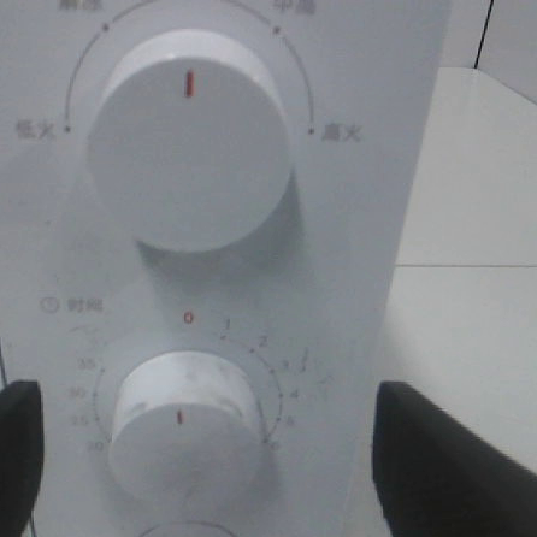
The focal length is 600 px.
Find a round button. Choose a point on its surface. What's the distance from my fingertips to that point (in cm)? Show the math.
Where the fingertips would meet: pixel (211, 421), depth ≈ 12.0 cm
Round button: pixel (190, 155), depth ≈ 10.7 cm
Ahead = object depth − fingertip depth = 10.7 − 12.0 = -1.3 cm
Right of the fingertips ≈ -0.4 cm
Down from the fingertips ≈ -5.1 cm
Straight-line distance = √(ahead² + right² + down²) = √((-1.3)² + (-0.4)² + (-5.1)²) = 5.3 cm
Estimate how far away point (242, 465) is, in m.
0.145
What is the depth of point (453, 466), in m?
0.088
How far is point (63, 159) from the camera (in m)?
0.124
